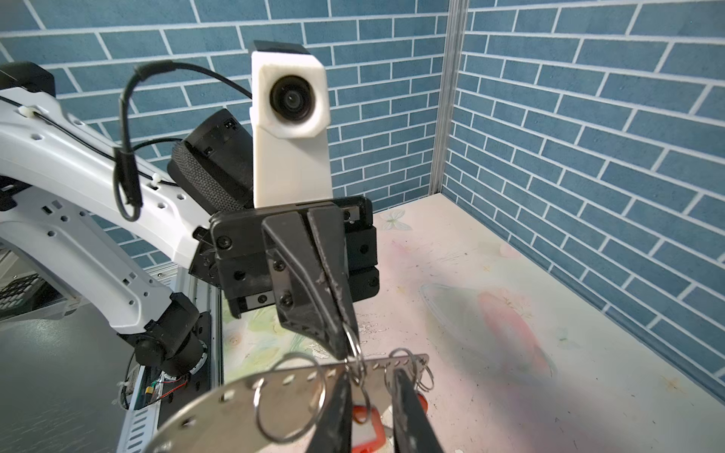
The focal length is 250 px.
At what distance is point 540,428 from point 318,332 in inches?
17.14

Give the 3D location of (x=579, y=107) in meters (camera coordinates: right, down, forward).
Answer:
(0.396, -0.230, 0.481)

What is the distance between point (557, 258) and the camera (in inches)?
23.80

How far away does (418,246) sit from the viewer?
26.97 inches

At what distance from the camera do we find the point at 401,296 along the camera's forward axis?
1.856ft

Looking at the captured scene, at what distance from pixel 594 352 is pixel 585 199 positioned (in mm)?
274

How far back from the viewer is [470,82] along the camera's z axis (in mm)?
686

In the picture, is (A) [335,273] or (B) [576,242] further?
(B) [576,242]

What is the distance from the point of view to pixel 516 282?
1.915 feet

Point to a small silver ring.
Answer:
[351, 339]

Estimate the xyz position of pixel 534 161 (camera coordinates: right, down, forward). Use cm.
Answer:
(38.1, -16.3, 58.7)

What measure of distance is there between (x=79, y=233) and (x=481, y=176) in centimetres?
80.7

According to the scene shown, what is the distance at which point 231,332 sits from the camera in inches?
20.20

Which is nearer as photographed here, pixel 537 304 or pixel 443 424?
pixel 443 424

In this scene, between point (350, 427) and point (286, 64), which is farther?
point (286, 64)

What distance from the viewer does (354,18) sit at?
22.27 inches

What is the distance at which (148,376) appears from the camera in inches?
17.52

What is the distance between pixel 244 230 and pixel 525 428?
471mm
